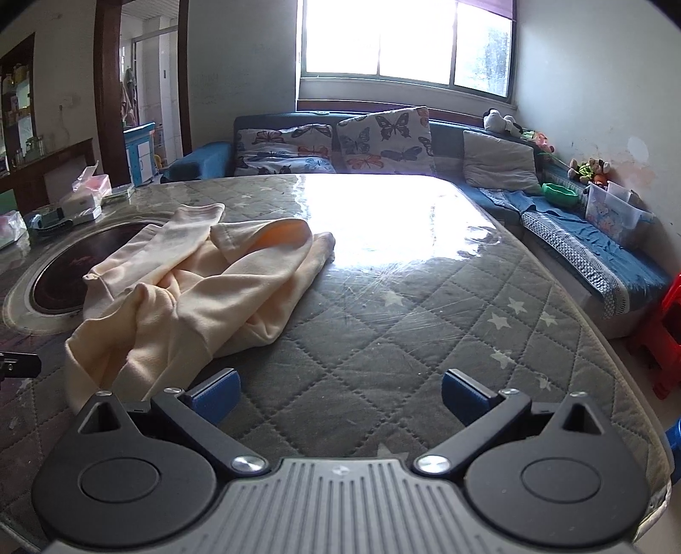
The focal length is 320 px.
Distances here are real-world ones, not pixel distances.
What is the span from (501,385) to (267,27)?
2.445m

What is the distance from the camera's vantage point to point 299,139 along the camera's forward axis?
1.861 meters

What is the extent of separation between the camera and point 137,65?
108.63 inches

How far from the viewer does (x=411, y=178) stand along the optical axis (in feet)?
2.203

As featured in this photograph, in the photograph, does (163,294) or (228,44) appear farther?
(228,44)

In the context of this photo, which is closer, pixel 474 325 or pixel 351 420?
pixel 351 420

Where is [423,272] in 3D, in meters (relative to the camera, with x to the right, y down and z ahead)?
(0.092, -0.025, 0.345)

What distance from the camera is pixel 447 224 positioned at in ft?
1.518

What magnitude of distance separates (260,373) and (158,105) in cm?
487.9

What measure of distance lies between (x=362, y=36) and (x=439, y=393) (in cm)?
316.0

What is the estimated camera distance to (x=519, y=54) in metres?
2.121

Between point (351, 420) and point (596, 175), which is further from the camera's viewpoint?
point (596, 175)

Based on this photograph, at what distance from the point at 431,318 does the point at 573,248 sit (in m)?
1.430

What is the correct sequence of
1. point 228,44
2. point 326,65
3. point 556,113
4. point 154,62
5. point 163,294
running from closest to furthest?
1. point 163,294
2. point 228,44
3. point 556,113
4. point 326,65
5. point 154,62

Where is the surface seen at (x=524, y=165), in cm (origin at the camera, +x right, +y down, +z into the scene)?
(136.1, -96.1, 193.1)

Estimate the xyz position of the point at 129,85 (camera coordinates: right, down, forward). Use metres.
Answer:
(-2.705, -2.676, 2.711)

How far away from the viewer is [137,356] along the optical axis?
0.184m

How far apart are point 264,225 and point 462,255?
245mm

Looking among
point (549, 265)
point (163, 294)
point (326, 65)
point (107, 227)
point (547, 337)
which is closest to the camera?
point (163, 294)

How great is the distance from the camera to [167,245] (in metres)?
0.372

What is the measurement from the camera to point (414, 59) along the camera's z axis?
92.30 inches

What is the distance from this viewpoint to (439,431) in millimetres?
188

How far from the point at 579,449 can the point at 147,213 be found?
62.6 centimetres
